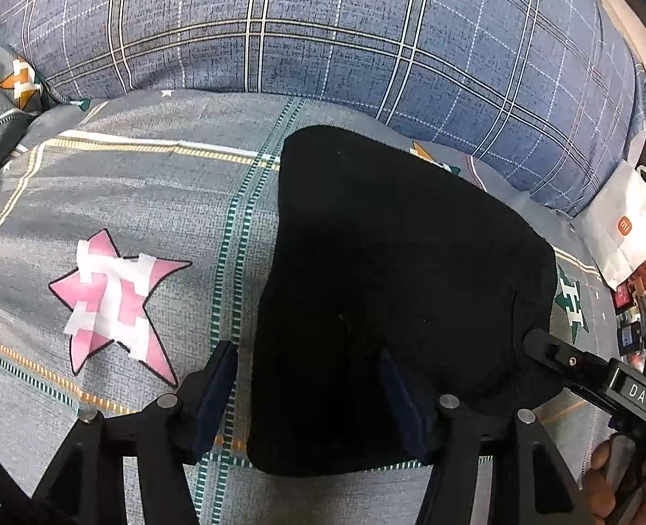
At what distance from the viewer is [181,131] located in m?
0.196

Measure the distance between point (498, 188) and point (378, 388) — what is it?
12.75 inches

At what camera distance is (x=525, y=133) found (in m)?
0.293

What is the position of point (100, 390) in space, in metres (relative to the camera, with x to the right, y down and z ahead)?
(-0.116, 0.067, 0.102)

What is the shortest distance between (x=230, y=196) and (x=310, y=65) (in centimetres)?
18.1

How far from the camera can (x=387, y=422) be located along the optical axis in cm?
12.3

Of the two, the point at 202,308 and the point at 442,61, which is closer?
the point at 202,308

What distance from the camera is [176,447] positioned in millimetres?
56

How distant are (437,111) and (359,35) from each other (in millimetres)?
133

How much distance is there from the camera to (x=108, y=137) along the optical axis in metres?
0.175

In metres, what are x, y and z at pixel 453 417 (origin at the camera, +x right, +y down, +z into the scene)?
(0.039, 0.045, 0.067)

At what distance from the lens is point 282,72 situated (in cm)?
24.6

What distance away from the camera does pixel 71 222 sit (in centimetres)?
13.5

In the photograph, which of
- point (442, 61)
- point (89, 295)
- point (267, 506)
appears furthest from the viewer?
point (442, 61)

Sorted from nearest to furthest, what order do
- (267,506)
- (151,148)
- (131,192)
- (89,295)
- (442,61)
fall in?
(267,506)
(89,295)
(131,192)
(151,148)
(442,61)

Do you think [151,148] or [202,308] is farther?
[151,148]

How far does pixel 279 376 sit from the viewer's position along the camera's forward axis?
0.405 feet

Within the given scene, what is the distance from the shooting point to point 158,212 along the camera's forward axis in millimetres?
157

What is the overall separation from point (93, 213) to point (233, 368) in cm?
14.8

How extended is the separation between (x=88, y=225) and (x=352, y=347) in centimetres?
18.4

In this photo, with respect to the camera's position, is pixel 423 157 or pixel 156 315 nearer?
pixel 156 315

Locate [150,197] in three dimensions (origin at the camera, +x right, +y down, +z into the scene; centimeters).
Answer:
(-11.5, -4.5, 16.0)

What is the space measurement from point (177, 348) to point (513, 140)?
450mm
